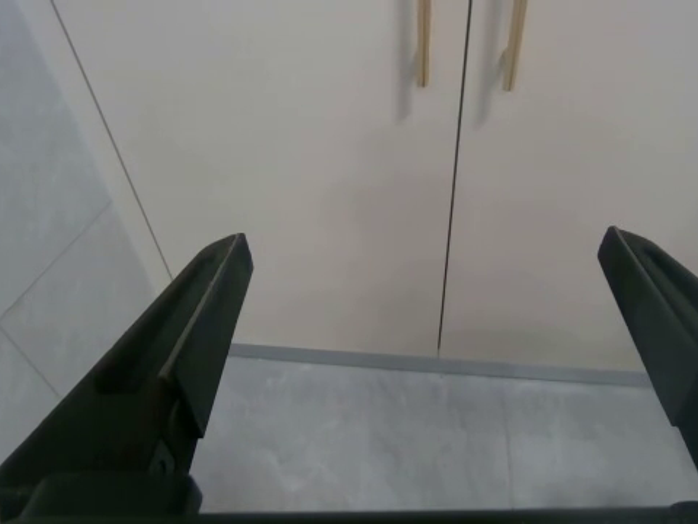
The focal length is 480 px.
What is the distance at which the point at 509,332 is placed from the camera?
2.201ft

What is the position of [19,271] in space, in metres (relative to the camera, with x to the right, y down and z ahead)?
(-0.329, 0.010, 0.504)

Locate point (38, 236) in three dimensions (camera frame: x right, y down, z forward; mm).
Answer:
(-321, -26, 521)

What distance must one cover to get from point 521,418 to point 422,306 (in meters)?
0.289

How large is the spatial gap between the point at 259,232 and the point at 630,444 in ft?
2.162

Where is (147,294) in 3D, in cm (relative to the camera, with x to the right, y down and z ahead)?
(-29.0, 4.7, 71.4)

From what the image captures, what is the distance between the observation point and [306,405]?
31.80 inches

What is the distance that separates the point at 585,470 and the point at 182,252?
67.7 cm

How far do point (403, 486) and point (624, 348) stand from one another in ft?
1.261

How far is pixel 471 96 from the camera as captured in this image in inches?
17.76

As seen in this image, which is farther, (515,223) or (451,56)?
(515,223)

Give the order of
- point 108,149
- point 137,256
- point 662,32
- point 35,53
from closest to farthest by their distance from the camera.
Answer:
1. point 662,32
2. point 35,53
3. point 108,149
4. point 137,256

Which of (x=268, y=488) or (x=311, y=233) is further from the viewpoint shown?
(x=268, y=488)

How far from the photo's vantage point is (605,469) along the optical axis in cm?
69.4

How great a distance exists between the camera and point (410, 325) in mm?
693

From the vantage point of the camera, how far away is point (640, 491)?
66.4 cm

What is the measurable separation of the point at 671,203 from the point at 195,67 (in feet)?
1.693

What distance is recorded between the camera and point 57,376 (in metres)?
0.560

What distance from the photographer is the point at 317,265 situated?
64.0 centimetres

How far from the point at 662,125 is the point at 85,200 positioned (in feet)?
2.059

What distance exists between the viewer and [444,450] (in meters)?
0.738

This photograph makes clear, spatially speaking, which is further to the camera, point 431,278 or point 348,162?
point 431,278

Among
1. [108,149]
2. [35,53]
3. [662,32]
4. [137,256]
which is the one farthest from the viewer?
[137,256]
